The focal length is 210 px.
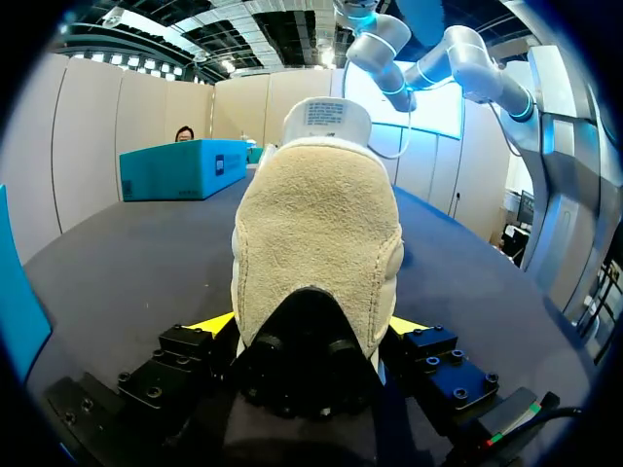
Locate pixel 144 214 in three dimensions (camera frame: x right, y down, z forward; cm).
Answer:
(-34.4, -5.0, 32.6)

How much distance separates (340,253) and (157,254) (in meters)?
0.239

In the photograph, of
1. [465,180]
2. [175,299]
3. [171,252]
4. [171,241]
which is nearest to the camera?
[175,299]

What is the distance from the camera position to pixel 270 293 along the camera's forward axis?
0.249ft

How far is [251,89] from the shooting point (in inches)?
80.09

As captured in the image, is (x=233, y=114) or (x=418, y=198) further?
(x=233, y=114)

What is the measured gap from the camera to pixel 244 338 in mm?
78

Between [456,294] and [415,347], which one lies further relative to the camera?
[456,294]

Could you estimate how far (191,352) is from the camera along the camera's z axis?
0.061m

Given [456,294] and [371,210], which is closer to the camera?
[371,210]

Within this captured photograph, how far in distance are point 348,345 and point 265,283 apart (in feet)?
0.127

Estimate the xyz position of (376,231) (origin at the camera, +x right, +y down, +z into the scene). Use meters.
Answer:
(0.026, -0.003, 0.077)

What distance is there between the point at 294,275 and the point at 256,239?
0.80 inches

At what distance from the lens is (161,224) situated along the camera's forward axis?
11.34 inches

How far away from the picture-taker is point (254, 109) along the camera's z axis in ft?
7.037

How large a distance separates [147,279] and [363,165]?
0.217 meters

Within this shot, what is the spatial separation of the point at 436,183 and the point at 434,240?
2203 mm

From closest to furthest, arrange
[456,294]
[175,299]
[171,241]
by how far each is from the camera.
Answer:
[175,299] → [456,294] → [171,241]

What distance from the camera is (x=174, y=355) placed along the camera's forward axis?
5.9 centimetres

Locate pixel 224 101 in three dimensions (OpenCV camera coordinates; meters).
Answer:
(-1.150, -1.850, 2.158)

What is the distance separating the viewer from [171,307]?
136mm

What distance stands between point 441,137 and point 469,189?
707 mm

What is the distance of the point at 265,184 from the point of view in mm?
78
